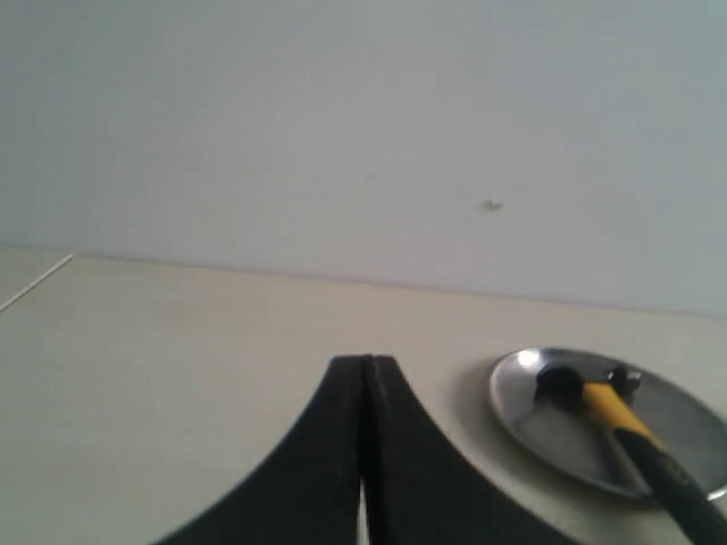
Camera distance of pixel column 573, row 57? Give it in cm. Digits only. 61.1
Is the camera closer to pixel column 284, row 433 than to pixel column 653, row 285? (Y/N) Y
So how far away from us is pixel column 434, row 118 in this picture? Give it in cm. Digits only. 63.8
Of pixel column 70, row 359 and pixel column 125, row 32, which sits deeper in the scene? pixel column 125, row 32
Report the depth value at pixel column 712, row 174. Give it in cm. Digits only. 65.6
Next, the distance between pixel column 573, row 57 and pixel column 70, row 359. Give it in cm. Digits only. 58.6
